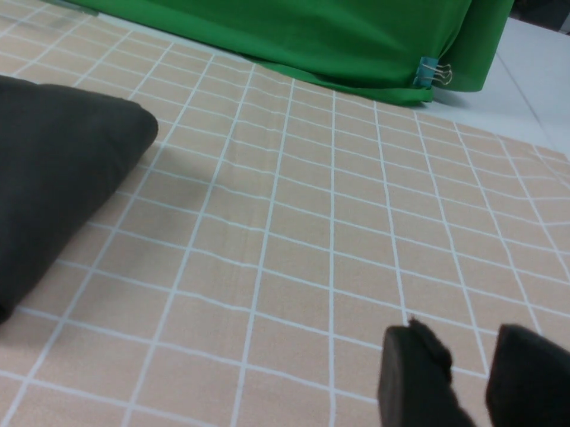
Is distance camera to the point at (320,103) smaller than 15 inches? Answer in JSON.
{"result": false}

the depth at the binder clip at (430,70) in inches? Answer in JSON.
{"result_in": 25.1}

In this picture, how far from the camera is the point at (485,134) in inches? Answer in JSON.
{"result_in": 25.3}

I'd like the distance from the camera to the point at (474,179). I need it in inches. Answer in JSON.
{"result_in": 21.0}

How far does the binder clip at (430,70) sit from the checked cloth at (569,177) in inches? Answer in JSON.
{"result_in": 7.5}

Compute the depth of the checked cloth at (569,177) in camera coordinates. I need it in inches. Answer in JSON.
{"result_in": 23.4}

